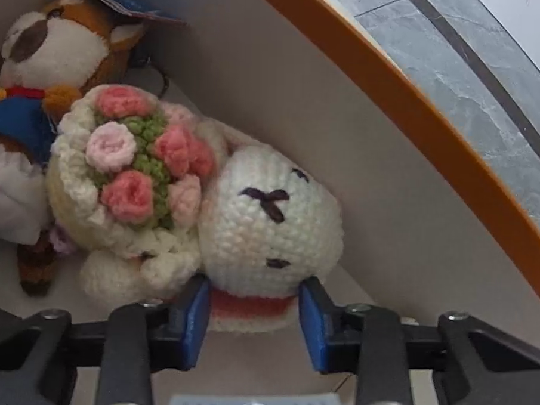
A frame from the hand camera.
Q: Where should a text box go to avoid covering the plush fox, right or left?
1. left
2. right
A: 2
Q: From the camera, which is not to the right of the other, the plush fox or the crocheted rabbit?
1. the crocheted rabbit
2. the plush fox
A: 2
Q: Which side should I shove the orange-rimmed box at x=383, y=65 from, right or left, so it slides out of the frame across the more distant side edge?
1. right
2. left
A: 1
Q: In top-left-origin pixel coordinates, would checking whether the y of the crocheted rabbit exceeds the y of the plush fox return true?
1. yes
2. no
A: 1
